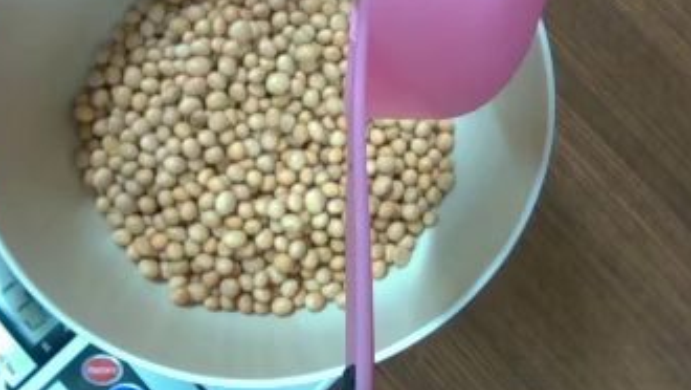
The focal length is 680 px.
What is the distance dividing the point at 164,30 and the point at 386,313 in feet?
0.415

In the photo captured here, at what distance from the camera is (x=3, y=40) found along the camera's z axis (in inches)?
7.90

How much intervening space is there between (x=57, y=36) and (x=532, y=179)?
156mm

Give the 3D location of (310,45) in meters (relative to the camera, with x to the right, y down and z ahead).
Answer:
(-0.012, -0.053, 0.240)

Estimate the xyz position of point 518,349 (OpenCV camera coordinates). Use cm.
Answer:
(7.2, 6.4, 28.0)

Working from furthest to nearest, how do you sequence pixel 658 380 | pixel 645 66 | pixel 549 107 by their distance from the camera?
pixel 645 66 → pixel 658 380 → pixel 549 107

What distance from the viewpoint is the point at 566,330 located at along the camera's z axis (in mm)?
282

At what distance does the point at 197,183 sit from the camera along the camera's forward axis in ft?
0.747

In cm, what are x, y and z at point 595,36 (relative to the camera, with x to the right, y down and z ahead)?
(11.6, -7.3, 30.8)

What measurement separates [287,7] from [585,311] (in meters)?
0.173

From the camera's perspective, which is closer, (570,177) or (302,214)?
(302,214)

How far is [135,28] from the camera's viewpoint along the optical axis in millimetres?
242

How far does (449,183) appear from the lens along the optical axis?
0.790 feet

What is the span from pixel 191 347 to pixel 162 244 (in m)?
0.046

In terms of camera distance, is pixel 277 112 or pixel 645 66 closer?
pixel 277 112

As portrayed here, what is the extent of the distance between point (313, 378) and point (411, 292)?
0.051 metres

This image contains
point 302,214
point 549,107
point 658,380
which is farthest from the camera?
point 658,380

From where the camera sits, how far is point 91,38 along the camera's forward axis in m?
0.234

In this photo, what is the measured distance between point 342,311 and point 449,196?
5.5cm

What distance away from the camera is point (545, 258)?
287 millimetres

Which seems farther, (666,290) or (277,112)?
(666,290)

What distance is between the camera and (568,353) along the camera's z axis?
0.918 feet

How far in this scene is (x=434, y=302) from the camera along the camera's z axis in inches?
7.54
